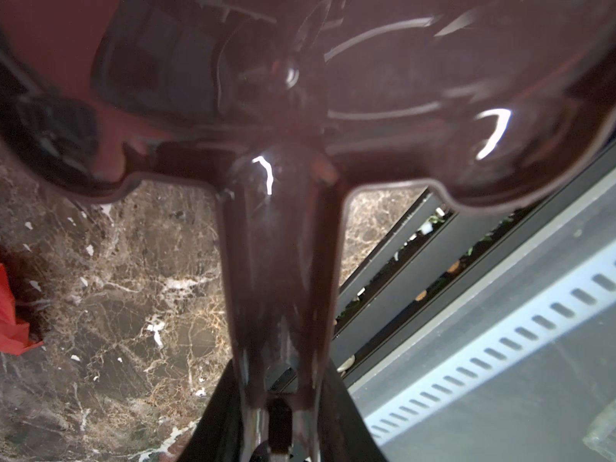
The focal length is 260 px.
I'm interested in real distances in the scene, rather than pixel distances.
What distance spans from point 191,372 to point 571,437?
0.985ft

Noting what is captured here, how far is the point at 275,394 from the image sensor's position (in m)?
0.076

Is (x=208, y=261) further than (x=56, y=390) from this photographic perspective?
No

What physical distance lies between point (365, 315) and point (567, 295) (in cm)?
10.6

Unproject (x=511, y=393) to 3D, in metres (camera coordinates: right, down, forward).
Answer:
(0.142, 0.107, 0.203)

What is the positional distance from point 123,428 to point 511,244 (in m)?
0.344

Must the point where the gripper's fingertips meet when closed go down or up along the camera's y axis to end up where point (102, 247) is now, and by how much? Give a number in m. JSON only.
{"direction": "up", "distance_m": 0.039}

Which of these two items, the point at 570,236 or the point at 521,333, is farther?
the point at 521,333

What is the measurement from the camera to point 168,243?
0.452 feet

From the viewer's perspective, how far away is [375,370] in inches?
7.58

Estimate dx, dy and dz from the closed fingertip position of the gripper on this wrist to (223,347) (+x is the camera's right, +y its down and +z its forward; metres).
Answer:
(-0.050, 0.030, 0.087)

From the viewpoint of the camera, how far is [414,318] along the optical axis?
0.558ft

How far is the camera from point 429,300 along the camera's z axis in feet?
0.541

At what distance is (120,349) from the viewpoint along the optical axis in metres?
0.181

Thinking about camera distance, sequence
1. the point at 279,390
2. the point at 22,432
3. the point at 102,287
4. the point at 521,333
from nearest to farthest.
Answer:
the point at 279,390
the point at 102,287
the point at 521,333
the point at 22,432

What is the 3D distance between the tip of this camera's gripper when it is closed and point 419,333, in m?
0.113

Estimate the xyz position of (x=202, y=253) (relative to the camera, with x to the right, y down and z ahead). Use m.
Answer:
(-0.060, 0.012, 0.141)

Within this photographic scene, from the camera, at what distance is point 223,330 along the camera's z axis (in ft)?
0.566

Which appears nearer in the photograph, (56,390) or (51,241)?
(51,241)

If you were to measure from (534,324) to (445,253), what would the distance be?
0.075m

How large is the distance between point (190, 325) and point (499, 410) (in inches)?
9.23

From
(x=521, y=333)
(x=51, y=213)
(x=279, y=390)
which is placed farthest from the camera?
(x=521, y=333)

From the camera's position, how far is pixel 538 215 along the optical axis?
0.444 feet

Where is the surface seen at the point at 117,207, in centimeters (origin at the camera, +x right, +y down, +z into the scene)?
(-10.1, -1.1, 12.6)

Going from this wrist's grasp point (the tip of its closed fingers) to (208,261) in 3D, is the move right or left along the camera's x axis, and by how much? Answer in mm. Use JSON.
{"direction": "left", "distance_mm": 46}

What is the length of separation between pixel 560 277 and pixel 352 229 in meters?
0.112

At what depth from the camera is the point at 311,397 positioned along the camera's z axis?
75 millimetres
